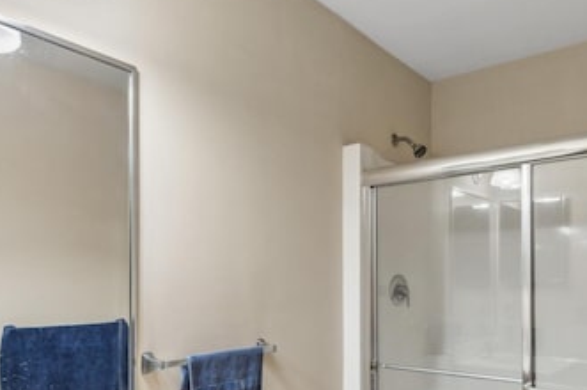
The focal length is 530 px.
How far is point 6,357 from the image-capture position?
1169 millimetres

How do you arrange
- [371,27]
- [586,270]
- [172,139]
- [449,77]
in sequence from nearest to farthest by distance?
[172,139] → [586,270] → [371,27] → [449,77]

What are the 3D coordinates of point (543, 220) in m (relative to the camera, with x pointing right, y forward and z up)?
(0.97, 2.05, -0.11)

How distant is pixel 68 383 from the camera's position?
1252 millimetres

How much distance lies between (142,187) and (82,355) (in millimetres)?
474

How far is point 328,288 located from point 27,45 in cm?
133

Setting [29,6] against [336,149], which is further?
[336,149]

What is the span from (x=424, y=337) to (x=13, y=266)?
167 cm

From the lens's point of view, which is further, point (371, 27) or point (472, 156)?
point (371, 27)

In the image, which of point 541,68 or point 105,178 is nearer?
point 105,178

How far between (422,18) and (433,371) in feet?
4.88

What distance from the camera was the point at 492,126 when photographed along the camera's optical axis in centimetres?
277

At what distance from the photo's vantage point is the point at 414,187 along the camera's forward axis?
89.6 inches

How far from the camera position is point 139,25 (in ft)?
5.06

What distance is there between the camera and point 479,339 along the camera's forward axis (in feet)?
7.01

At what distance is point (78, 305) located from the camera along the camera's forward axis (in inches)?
51.7

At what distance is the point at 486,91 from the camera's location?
2811mm

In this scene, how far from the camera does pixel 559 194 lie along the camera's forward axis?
2.06 meters

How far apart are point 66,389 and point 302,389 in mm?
923

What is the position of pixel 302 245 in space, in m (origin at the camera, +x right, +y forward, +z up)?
(0.03, 2.00, -0.20)

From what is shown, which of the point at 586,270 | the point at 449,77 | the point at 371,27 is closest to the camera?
the point at 586,270

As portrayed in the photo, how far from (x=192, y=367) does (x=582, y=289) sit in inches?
60.3

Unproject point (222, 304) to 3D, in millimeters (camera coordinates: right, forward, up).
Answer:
(-225, 1648, -351)
